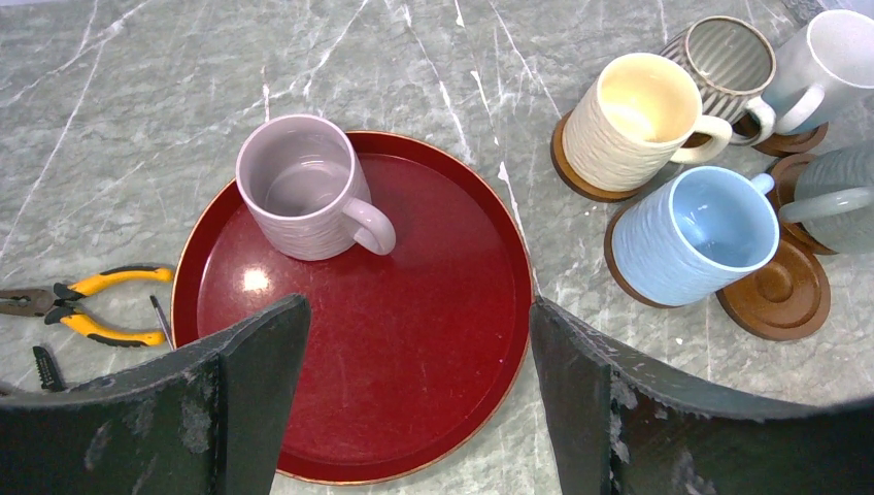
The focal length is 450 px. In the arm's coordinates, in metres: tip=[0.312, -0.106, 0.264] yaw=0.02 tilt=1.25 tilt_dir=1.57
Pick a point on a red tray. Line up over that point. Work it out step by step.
Red tray: pixel (413, 358)
Where the gripper would land: (404, 371)
Error right in the picture ~ 0.008 m
Error up in the picture ~ 0.011 m
Picture right, in the arm's axes = (cos(yaw), sin(yaw)) = (cos(0.02), sin(0.02)) = (1.000, 0.020)
Picture up, in the arm's axes = (-sin(yaw), cos(yaw)) = (-0.020, 1.000)
Move = error right * picture right + error up * picture up = 0.008 * (1.000, 0.020) + 0.011 * (-0.020, 1.000) = (0.008, 0.011) m
New position = tip + move = (0.312, -0.106) + (0.008, 0.011) = (0.320, -0.095) m
Distance to move = sqrt(0.008**2 + 0.011**2) = 0.014 m
Lined up to begin with (within 0.02 m)? 0.014 < 0.02, so yes
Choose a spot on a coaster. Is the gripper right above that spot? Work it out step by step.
Coaster: pixel (775, 301)
Where the gripper would land: (404, 371)
Error right in the picture ~ 0.350 m
Error up in the picture ~ 0.071 m
Picture right, in the arm's axes = (cos(yaw), sin(yaw)) = (cos(0.02), sin(0.02)) = (1.000, 0.020)
Picture up, in the arm's axes = (-sin(yaw), cos(yaw)) = (-0.020, 1.000)
Move = error right * picture right + error up * picture up = 0.350 * (1.000, 0.020) + 0.071 * (-0.020, 1.000) = (0.349, 0.078) m
New position = tip + move = (0.312, -0.106) + (0.349, 0.078) = (0.661, -0.028) m
Distance to move = sqrt(0.349**2 + 0.078**2) = 0.358 m
Lined up (within 0.02 m)? 0.358 >= 0.02, so no
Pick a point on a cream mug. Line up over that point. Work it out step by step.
Cream mug: pixel (635, 119)
Where the gripper would land: (404, 371)
Error right in the picture ~ 0.208 m
Error up in the picture ~ 0.230 m
Picture right, in the arm's axes = (cos(yaw), sin(yaw)) = (cos(0.02), sin(0.02)) = (1.000, 0.020)
Picture up, in the arm's axes = (-sin(yaw), cos(yaw)) = (-0.020, 1.000)
Move = error right * picture right + error up * picture up = 0.208 * (1.000, 0.020) + 0.230 * (-0.020, 1.000) = (0.203, 0.234) m
New position = tip + move = (0.312, -0.106) + (0.203, 0.234) = (0.515, 0.128) m
Distance to move = sqrt(0.203**2 + 0.234**2) = 0.310 m
Lined up to begin with (within 0.02 m)? 0.310 >= 0.02, so no
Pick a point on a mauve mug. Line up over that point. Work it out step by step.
Mauve mug: pixel (301, 185)
Where the gripper would land: (404, 371)
Error right in the picture ~ -0.104 m
Error up in the picture ~ 0.167 m
Picture right, in the arm's axes = (cos(yaw), sin(yaw)) = (cos(0.02), sin(0.02)) = (1.000, 0.020)
Picture up, in the arm's axes = (-sin(yaw), cos(yaw)) = (-0.020, 1.000)
Move = error right * picture right + error up * picture up = -0.104 * (1.000, 0.020) + 0.167 * (-0.020, 1.000) = (-0.107, 0.165) m
New position = tip + move = (0.312, -0.106) + (-0.107, 0.165) = (0.205, 0.059) m
Distance to move = sqrt((-0.107)**2 + 0.165**2) = 0.197 m
Lined up to begin with (within 0.02 m)? 0.197 >= 0.02, so no
